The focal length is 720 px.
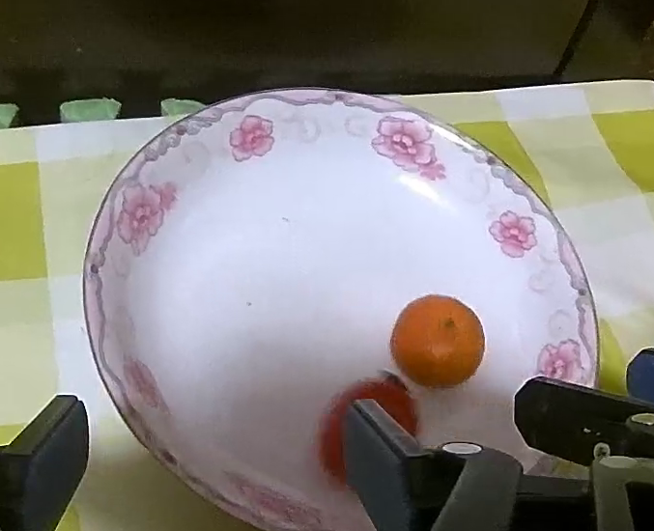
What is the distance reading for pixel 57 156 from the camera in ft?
0.912

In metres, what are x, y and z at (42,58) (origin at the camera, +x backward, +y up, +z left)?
(-0.276, 0.087, 0.117)

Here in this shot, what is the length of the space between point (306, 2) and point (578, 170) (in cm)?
15.4

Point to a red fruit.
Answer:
(383, 403)

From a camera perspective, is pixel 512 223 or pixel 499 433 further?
pixel 512 223

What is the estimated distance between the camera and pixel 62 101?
297mm

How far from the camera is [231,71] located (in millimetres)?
310

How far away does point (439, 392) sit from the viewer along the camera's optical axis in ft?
0.827

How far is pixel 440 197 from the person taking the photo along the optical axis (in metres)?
0.294

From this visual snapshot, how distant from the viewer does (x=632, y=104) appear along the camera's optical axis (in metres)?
0.374

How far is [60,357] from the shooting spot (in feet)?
0.764

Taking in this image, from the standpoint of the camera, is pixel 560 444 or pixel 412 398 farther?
pixel 412 398

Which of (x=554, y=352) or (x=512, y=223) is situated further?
(x=512, y=223)

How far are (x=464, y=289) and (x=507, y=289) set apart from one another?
17mm

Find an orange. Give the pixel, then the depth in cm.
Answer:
[439,339], 23.9 cm

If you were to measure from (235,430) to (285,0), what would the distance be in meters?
0.175

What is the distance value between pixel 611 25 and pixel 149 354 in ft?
0.924

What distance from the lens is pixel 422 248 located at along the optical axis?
286 millimetres

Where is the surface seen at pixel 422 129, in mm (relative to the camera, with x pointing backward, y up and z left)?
(-292, 55, -40)
